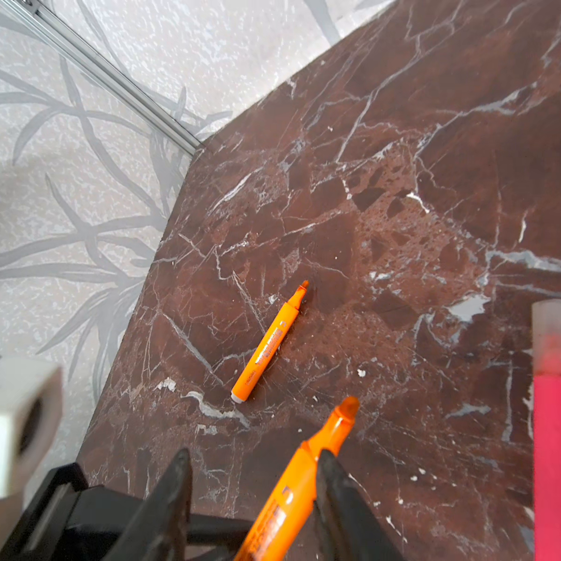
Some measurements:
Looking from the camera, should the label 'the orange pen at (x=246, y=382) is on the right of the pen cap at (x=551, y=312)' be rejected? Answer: yes
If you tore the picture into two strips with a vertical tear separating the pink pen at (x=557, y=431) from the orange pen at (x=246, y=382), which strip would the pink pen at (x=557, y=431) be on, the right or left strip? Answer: right
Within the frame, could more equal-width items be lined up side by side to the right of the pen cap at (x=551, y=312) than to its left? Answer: no
